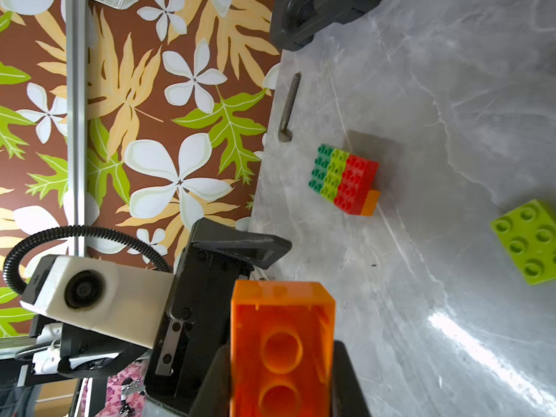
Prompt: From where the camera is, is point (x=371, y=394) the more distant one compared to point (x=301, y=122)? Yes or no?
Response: no

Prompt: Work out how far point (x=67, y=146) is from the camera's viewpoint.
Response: 51.0 cm

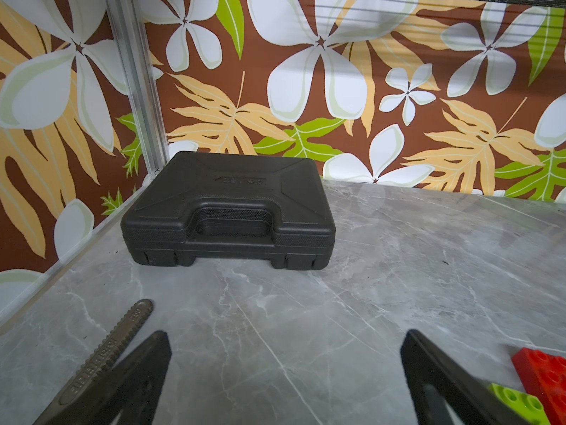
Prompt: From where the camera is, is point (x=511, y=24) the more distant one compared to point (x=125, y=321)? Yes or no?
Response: yes

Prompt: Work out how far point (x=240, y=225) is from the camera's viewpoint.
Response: 29.1 cm

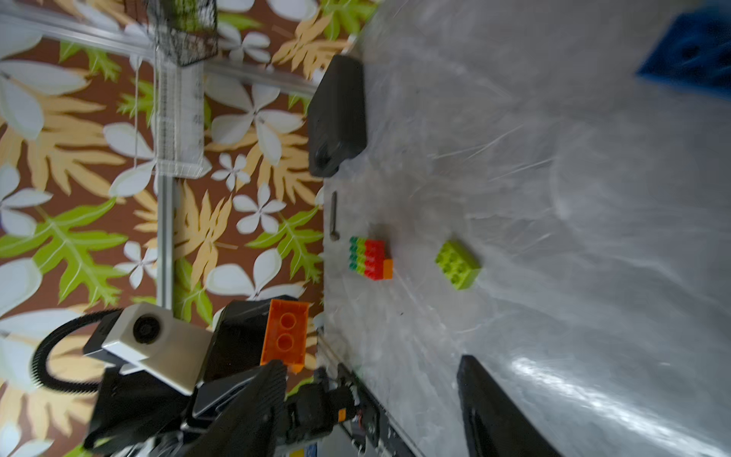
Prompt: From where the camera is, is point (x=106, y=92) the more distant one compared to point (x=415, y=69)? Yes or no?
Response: yes

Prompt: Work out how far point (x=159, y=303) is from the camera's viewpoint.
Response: 63.3 cm

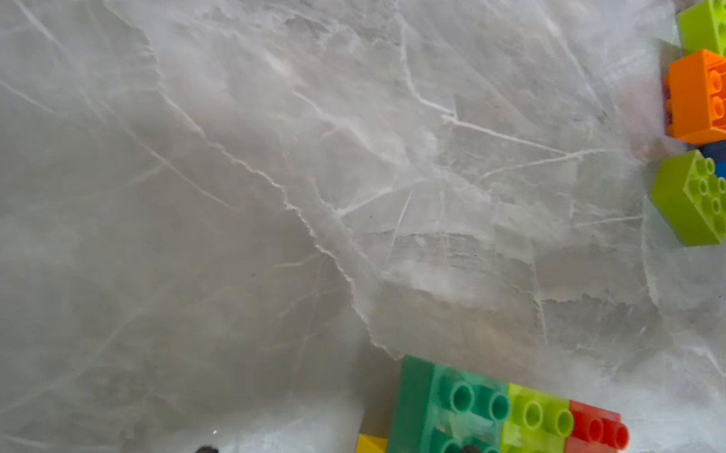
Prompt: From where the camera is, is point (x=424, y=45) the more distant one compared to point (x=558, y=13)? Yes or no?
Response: no

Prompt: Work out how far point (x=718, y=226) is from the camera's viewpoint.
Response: 25.3 cm

